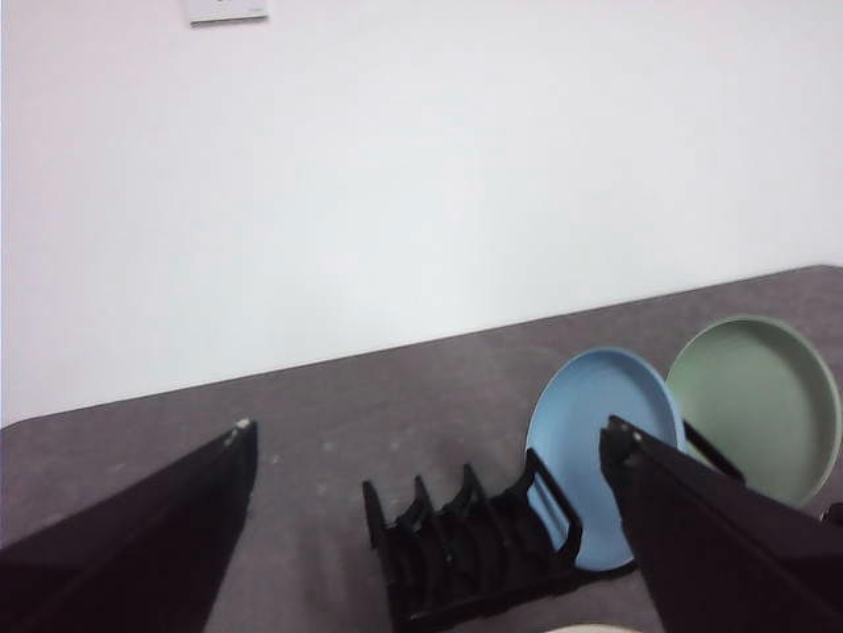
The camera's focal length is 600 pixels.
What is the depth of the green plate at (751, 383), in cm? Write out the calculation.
Actual span ≈ 14.0 cm
Edges: (719, 448), (818, 353)
Span in pixels = sqrt((818 - 719)^2 + (448 - 353)^2) = 137 px
Depth = focal length * actual span / span in pixels = 600 * 14.0 / 137 = 61.3 cm
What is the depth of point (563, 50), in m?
0.805
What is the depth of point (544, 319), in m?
0.976
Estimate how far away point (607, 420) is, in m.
0.580
